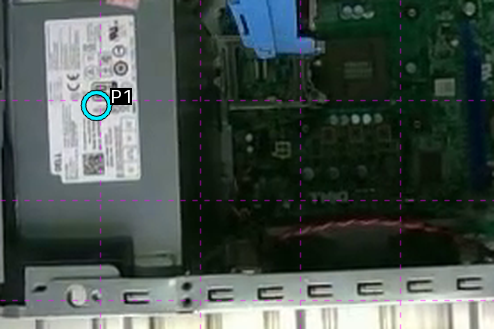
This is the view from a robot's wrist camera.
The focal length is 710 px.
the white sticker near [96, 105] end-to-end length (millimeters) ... 77
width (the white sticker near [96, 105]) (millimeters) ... 43
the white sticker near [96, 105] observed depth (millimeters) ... 329
